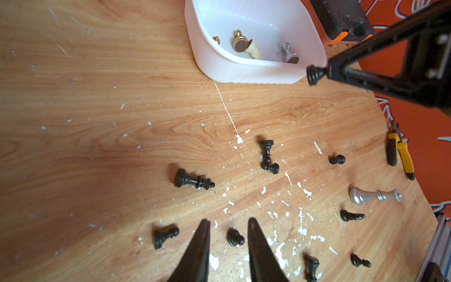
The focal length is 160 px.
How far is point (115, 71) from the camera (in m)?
0.185
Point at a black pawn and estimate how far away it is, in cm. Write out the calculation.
Location: (236, 237)
Opposite edges: (227, 231), (241, 245)
Size in the image = √((241 − 227)² + (245 − 231)²) = 20 px
Real size ≈ 2.3 cm
Distance from the camera = focal length × real size ÷ size in the image = 160 × 2.3 ÷ 20 = 18.4 cm
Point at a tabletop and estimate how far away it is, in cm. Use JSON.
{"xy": [97, 121], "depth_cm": 16.3}
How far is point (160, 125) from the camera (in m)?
0.190
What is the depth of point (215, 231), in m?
0.182
